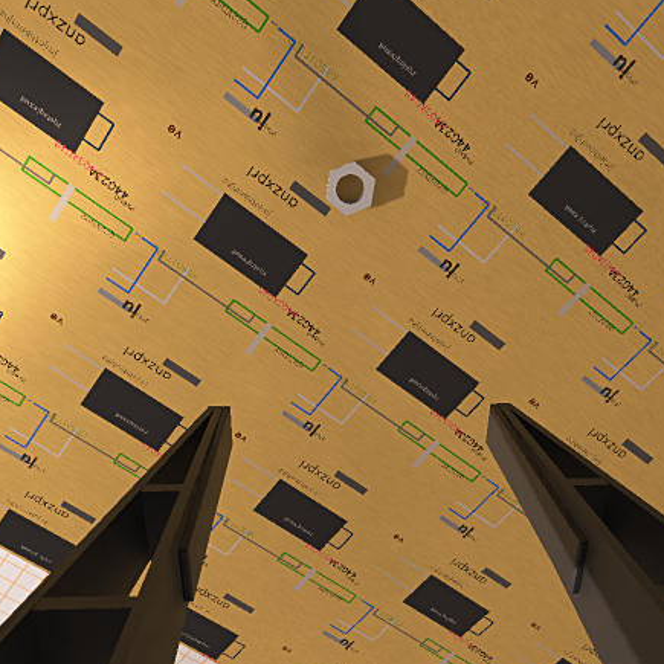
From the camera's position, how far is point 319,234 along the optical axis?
1.310 feet

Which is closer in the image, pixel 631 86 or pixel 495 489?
pixel 631 86

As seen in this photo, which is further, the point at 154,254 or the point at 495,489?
the point at 495,489

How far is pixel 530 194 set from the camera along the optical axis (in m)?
0.389

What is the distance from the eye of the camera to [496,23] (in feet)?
1.148

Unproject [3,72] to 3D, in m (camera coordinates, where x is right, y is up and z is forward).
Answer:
(-0.224, 0.177, 0.360)

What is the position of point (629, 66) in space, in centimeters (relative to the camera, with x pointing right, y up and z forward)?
(20.1, 18.0, 35.9)

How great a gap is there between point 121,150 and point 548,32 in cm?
30.3

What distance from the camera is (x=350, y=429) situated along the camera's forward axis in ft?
1.504

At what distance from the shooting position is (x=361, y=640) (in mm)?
544

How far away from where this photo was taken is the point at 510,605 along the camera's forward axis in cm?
52.7

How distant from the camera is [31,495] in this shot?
482 mm

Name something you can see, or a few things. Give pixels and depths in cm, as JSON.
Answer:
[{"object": "nut", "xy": [354, 203], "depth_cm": 37.5}]

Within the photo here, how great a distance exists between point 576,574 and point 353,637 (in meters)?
0.537

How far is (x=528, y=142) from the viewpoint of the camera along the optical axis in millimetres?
376

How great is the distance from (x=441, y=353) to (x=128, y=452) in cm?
28.1

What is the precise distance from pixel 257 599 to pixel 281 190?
0.389 m
